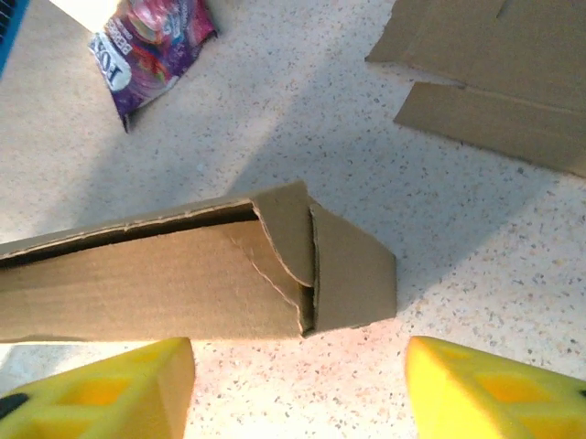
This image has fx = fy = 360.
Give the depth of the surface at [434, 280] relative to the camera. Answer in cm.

about 22.4 cm

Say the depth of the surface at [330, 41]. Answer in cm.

about 30.5 cm

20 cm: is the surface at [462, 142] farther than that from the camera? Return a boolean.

true

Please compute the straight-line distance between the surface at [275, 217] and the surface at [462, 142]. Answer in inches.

about 7.6 in

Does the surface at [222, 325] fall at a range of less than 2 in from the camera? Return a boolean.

false

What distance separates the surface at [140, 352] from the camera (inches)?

about 3.2 in

